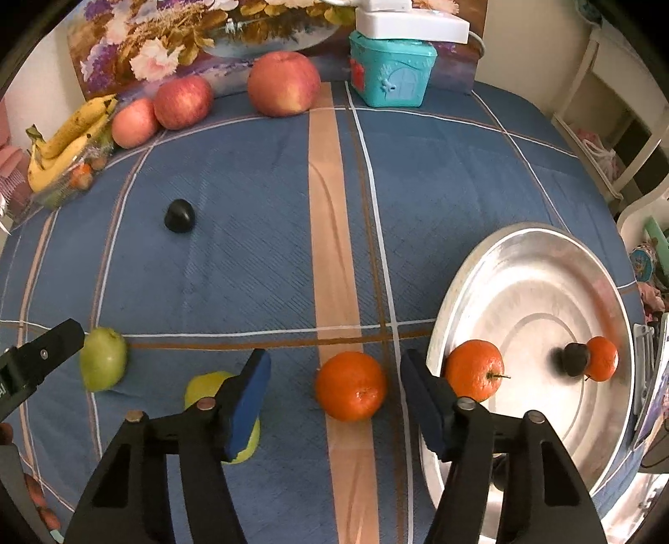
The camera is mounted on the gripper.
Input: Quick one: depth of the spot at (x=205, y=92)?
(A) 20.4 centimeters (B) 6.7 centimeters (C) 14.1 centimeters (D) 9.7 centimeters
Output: A
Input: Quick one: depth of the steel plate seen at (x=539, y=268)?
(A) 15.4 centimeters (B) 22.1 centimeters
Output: A
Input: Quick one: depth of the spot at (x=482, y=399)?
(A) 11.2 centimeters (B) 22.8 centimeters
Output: A
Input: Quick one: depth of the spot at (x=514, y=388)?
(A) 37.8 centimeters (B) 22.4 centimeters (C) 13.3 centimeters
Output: C
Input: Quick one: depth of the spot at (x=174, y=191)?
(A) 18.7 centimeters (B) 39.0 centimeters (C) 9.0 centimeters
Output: A
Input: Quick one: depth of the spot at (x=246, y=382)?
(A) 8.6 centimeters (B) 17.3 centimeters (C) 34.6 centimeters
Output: A
